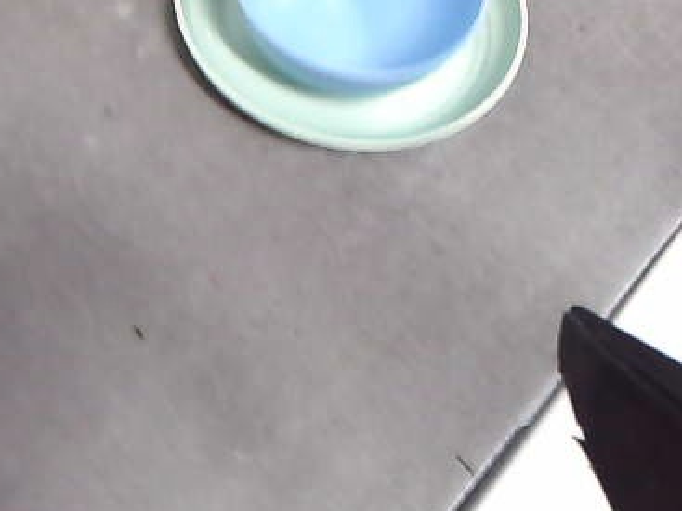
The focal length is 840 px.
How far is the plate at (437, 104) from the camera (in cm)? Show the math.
Physical size: about 20.4 cm
Edges: (175, 7), (524, 7)
Size in pixels = 524 - 175 = 349 px
Distance from the camera = focal length * physical size / size in pixels = 840 * 20.4 / 349 = 49.1 cm
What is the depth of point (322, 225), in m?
0.429
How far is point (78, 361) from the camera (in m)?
0.386
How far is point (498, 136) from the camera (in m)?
0.467
